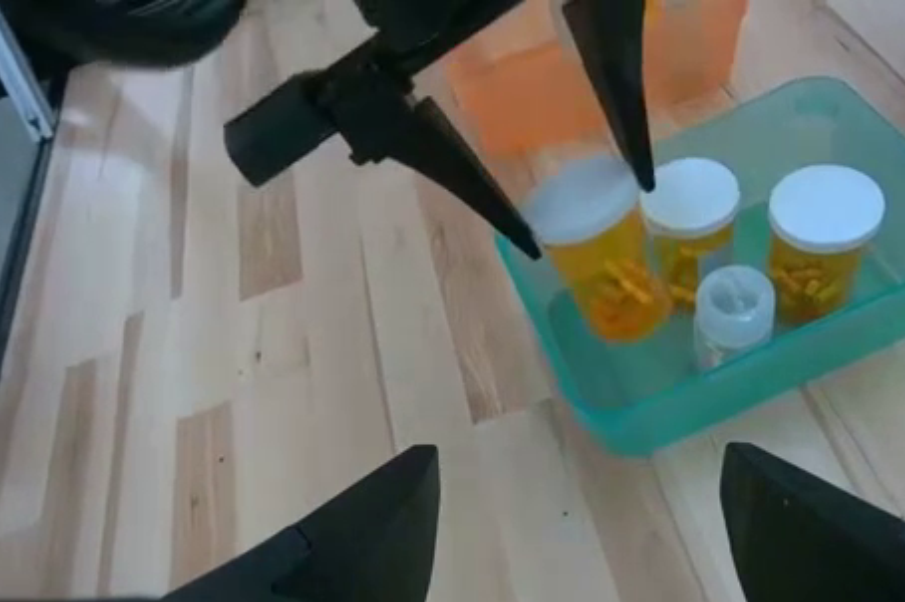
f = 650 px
Query: Is the gripper going to be short of the orange bin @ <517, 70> even after moving 80cm in the direction it points?
Result: No
Query: vertical distance from gripper axis to the round white cap @ <583, 200> (tool frame)? A rough figure will do.
Result: 3cm up relative to the gripper axis.
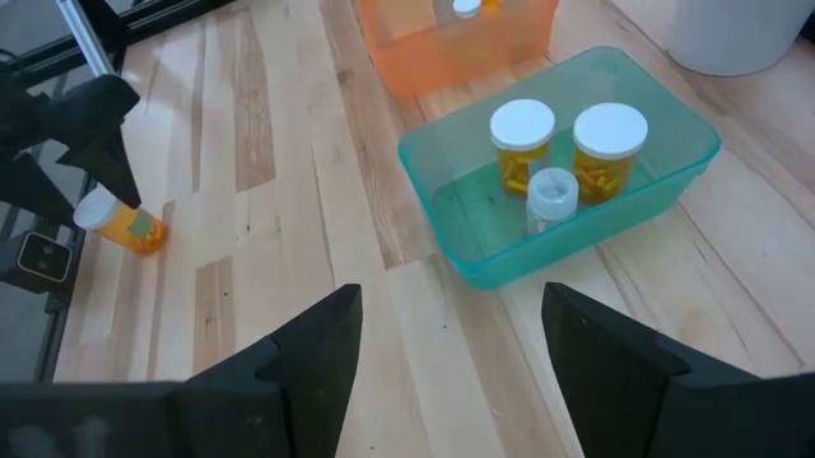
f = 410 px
Query: Is the gripper going to be short of the round white cap @ <553, 188> even after moving 8cm in the direction it points?
Result: Yes
Query: vertical distance from gripper axis to the orange bin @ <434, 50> (tool frame)? A rough figure will do.
Result: 8cm up relative to the gripper axis.
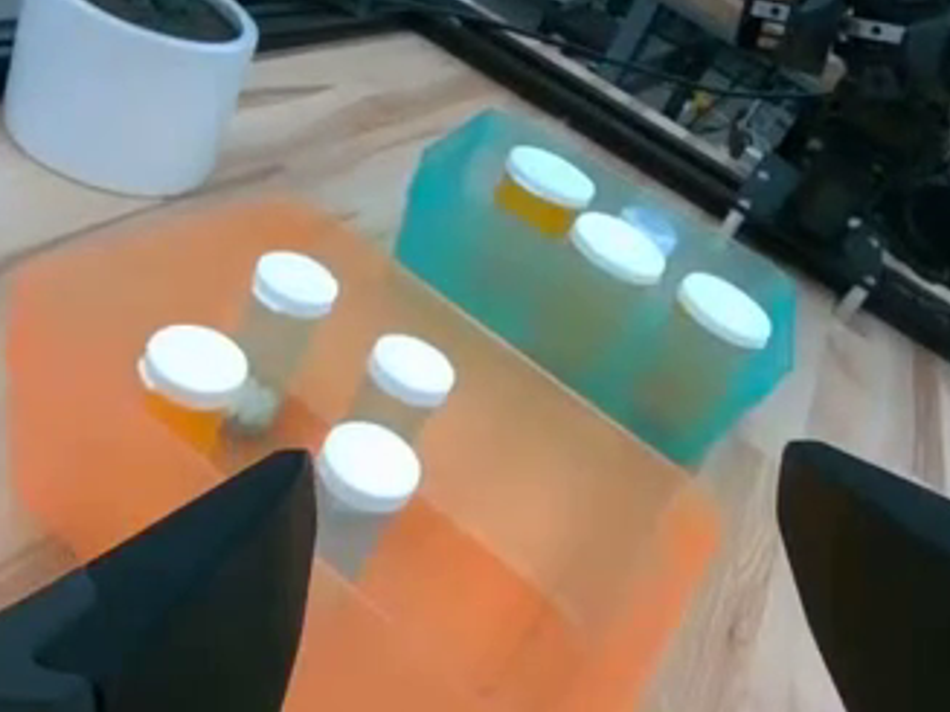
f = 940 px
Query: Is the gripper going to be short of the orange bin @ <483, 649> even after moving 30cm in the direction it points?
Result: No
Query: vertical distance from gripper axis to the orange bin (tool frame)? A rough figure will do.
Result: 14cm down relative to the gripper axis.
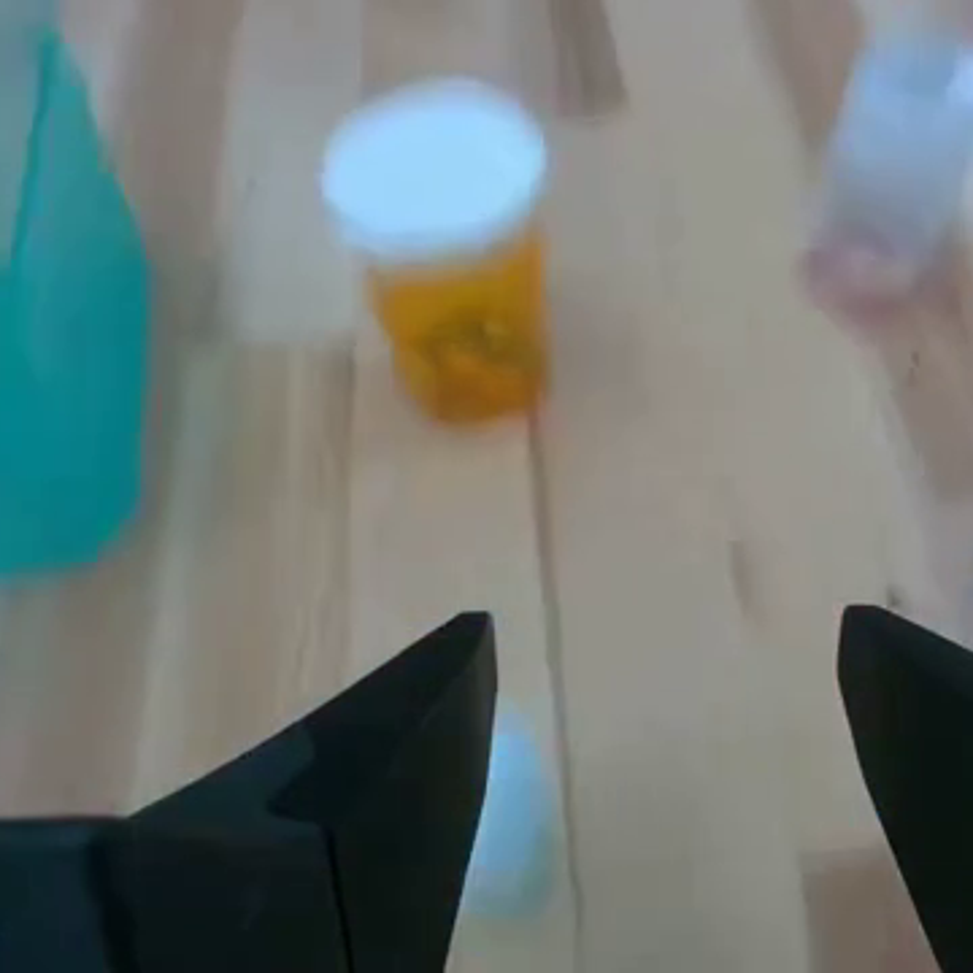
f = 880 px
Query: Is the gripper going to be short of the white cap @ <439, 152> even after moving 4cm in the direction it points?
Result: Yes
Query: vertical distance from gripper axis to the white cap @ <439, 152> (tool frame)? A rough figure will do.
Result: 6cm up relative to the gripper axis.
